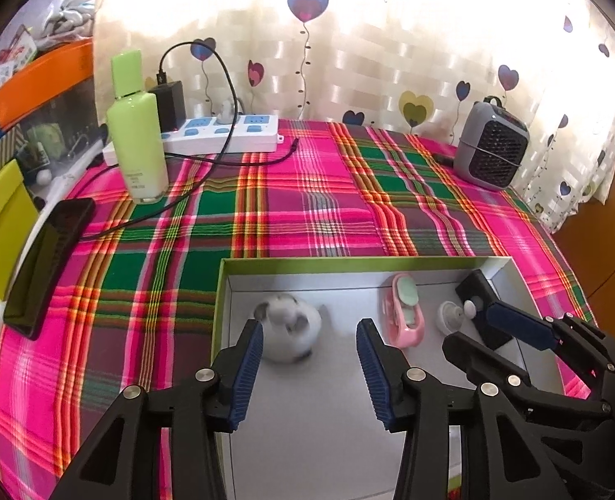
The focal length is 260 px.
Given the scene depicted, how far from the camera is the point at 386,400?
6.7cm

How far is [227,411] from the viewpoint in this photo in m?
0.063

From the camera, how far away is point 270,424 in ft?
0.376

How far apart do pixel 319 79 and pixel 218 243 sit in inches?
13.13

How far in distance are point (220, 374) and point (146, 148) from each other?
20.6 cm

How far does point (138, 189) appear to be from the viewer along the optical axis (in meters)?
0.202

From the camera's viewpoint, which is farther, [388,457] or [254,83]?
[254,83]

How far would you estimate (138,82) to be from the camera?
0.471 feet

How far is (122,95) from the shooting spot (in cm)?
14.0

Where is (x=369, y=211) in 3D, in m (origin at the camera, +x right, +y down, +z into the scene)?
(0.059, -0.037, 0.237)

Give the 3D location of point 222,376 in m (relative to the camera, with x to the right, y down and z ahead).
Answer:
(-0.028, 0.041, 0.073)

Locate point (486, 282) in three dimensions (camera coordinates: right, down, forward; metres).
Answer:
(0.140, 0.024, 0.164)

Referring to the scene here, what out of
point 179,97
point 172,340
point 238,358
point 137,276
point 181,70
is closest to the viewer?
point 238,358

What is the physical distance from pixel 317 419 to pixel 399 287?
9.8 cm

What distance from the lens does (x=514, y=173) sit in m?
0.291

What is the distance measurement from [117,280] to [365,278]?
7.46 inches

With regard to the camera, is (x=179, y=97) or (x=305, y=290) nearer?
(x=305, y=290)

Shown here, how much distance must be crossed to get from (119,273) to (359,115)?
426mm

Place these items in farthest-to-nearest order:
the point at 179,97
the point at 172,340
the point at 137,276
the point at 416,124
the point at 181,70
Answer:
the point at 416,124
the point at 181,70
the point at 179,97
the point at 137,276
the point at 172,340

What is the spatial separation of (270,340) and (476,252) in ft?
0.731

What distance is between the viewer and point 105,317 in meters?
0.139

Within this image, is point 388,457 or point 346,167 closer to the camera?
point 388,457

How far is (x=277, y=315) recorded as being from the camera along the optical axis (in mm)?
137
